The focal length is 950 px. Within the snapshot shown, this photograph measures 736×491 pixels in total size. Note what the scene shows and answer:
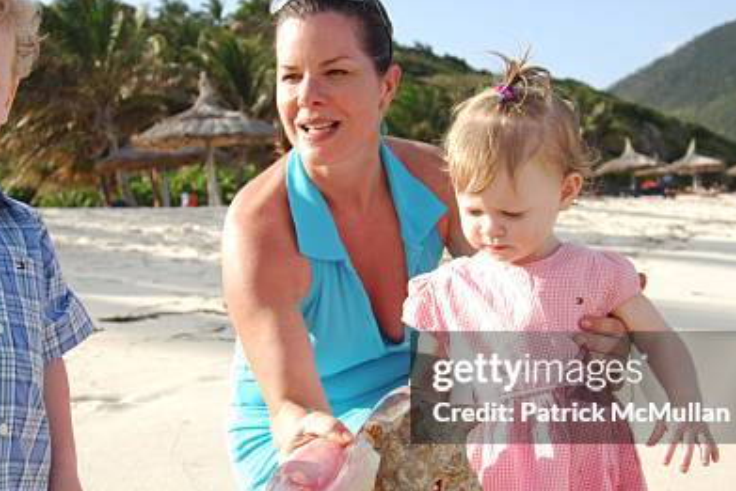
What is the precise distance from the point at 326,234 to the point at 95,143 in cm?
2376

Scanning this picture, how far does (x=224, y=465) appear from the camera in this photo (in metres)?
3.04

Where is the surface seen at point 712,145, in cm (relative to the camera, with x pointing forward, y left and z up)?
(6047, -2127, 617)

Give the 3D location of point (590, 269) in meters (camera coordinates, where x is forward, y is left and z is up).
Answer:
(1.71, -0.39, -0.04)

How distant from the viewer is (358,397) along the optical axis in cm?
226

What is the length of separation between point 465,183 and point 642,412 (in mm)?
580

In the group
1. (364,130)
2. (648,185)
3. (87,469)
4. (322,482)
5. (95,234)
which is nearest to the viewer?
(322,482)

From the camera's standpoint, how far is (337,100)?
6.87 ft

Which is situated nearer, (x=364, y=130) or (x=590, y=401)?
(x=590, y=401)

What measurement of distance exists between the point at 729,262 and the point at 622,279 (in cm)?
823

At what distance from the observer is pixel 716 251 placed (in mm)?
10778

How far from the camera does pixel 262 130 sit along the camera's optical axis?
19640 millimetres

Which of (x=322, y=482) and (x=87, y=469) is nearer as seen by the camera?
(x=322, y=482)

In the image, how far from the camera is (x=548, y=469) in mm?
1597

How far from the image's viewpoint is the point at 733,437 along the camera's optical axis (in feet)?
8.50

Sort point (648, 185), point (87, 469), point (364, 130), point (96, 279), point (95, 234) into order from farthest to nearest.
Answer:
point (648, 185) → point (95, 234) → point (96, 279) → point (87, 469) → point (364, 130)

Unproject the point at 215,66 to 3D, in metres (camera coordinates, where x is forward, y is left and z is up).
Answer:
(25.89, 4.18, 4.90)

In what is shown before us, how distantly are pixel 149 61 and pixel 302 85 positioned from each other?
2399 cm

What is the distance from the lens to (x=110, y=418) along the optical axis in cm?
353

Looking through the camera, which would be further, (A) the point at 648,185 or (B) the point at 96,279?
(A) the point at 648,185

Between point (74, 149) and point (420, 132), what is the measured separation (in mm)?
12642

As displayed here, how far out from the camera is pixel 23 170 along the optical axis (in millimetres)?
24729

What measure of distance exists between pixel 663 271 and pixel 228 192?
61.1 ft
